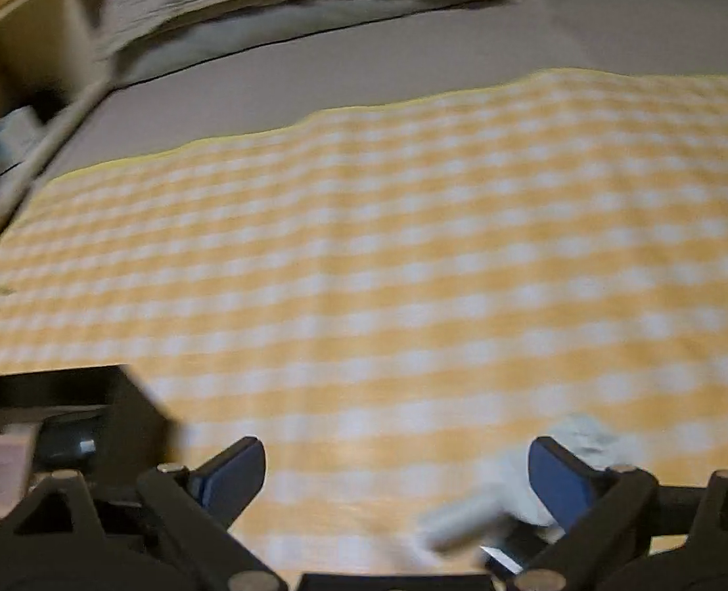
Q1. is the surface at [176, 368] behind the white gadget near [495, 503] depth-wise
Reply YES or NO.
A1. YES

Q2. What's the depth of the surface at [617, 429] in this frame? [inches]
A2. The surface at [617, 429] sits about 9.1 inches away.

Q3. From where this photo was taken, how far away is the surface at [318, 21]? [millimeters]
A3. That's 727 millimeters.

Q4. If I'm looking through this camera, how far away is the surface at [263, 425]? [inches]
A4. The depth is 11.8 inches.

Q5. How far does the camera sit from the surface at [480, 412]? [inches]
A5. I'd say 10.4 inches.

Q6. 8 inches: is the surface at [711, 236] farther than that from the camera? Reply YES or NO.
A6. YES

